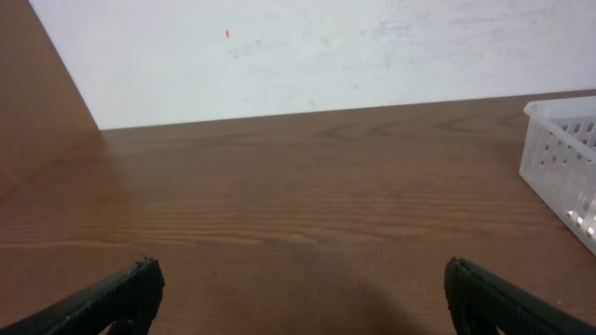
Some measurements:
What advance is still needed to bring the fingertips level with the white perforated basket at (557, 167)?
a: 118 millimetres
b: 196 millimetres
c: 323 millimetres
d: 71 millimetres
b
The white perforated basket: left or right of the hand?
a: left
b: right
b
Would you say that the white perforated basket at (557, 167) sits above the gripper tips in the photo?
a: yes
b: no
a
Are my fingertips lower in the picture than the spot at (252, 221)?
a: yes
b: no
a
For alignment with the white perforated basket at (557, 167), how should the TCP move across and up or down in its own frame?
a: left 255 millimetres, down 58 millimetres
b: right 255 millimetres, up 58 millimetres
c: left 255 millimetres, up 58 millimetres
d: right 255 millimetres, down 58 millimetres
d
